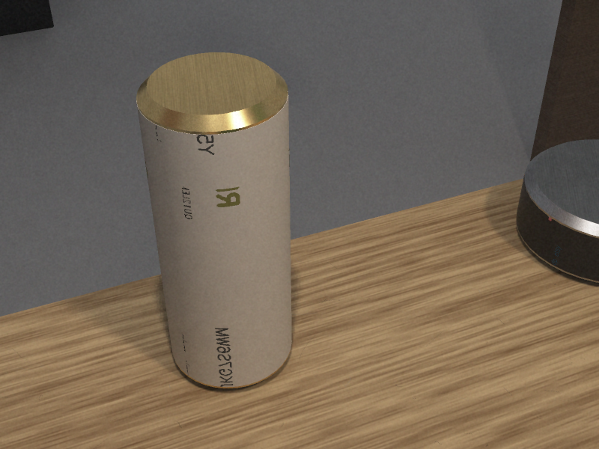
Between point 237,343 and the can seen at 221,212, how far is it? 6.6 cm.
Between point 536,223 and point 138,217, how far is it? 122.7 cm.
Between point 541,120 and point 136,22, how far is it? 115.2 cm.
